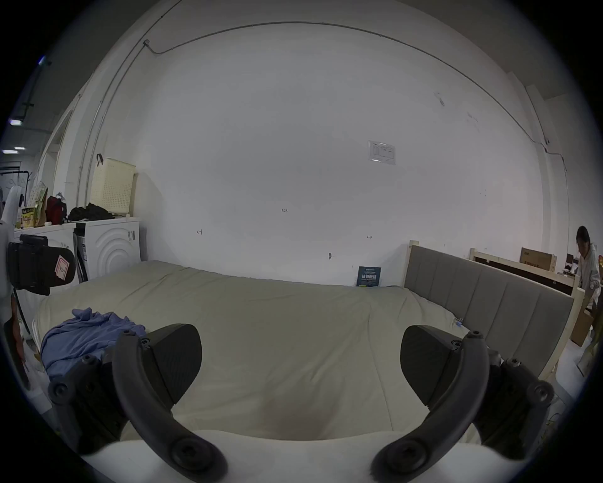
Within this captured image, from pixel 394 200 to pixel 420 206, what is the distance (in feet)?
0.815

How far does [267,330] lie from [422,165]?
1.543 metres

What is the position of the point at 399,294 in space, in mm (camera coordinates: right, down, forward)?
(602, 326, 960)

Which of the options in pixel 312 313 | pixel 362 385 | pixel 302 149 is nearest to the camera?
pixel 362 385

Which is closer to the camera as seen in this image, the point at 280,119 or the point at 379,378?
the point at 379,378

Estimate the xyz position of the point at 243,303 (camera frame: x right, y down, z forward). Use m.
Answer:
(-0.267, 0.286, 0.763)

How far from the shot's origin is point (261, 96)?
1086 millimetres

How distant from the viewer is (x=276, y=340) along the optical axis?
0.541 metres

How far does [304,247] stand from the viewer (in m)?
1.218

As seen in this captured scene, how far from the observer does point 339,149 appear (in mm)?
1141

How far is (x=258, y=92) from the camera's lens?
108.1cm

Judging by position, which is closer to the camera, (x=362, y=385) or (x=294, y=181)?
(x=362, y=385)

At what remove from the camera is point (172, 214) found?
119.7cm

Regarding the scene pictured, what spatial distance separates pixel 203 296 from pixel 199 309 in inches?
5.23

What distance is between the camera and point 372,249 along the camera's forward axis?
1.218 meters

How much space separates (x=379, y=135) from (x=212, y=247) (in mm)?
1523

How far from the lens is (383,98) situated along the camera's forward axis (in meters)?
1.074

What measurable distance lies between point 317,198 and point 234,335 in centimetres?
95.7

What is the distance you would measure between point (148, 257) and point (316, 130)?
1.800m

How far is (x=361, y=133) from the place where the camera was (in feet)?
3.685

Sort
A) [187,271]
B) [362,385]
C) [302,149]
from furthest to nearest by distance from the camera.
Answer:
[302,149]
[187,271]
[362,385]

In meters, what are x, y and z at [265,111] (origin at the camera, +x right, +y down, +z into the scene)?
(-0.278, -0.991, 1.106)

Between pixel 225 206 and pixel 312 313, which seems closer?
pixel 312 313
